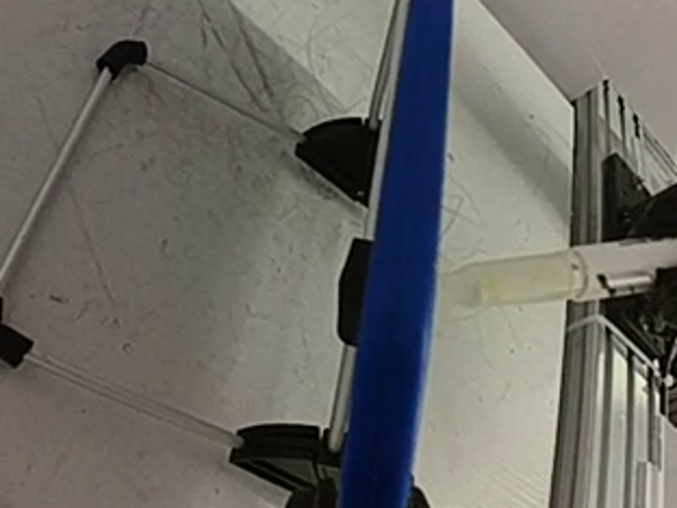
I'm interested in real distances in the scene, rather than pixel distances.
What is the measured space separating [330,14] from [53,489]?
1.076ft

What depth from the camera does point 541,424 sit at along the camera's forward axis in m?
0.416

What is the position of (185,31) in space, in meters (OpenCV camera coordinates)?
(-0.076, -0.108, 0.347)

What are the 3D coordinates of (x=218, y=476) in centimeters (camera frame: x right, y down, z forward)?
(-4.4, 8.3, 26.4)

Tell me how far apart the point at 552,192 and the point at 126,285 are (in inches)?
14.77

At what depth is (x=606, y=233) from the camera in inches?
21.71

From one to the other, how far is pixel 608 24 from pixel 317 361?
48.0cm

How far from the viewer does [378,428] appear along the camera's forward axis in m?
0.064

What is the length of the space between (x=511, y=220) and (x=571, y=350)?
0.097 meters

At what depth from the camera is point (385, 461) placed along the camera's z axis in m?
0.065

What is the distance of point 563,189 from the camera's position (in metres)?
0.568

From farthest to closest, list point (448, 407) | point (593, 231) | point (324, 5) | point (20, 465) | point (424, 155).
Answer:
1. point (593, 231)
2. point (324, 5)
3. point (448, 407)
4. point (20, 465)
5. point (424, 155)

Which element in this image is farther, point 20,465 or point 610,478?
point 610,478

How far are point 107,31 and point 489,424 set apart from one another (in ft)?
0.899

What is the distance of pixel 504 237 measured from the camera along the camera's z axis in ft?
1.552

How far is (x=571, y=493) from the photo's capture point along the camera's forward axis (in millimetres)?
402

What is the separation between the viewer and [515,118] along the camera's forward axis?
0.563 m

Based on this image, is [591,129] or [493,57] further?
[591,129]

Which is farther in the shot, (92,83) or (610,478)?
(610,478)

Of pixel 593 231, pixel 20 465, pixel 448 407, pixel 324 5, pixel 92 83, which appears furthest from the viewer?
pixel 593 231

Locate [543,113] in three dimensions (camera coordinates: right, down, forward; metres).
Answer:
(0.175, -0.117, 0.606)

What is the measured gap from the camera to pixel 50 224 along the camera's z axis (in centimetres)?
25.8

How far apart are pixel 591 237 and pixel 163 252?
14.38 inches
